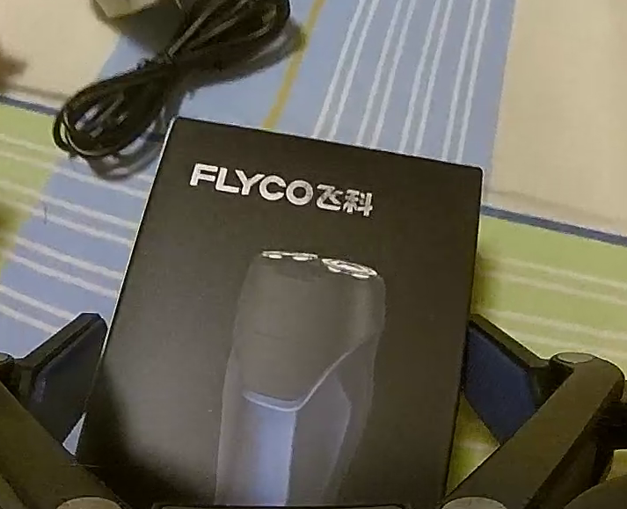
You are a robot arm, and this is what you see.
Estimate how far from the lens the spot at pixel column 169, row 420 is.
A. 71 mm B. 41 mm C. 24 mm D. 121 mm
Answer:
D. 121 mm
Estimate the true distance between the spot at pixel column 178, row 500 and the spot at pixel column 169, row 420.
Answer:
16 mm
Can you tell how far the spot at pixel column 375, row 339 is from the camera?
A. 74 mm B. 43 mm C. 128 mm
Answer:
C. 128 mm
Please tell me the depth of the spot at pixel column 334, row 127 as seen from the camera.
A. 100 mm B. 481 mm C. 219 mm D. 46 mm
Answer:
C. 219 mm
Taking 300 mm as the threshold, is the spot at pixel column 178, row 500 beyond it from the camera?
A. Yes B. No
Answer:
B. No
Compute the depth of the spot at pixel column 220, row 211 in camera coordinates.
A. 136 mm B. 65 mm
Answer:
A. 136 mm
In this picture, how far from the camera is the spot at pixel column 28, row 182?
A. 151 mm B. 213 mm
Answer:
B. 213 mm
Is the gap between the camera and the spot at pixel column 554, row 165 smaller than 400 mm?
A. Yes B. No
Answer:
A. Yes
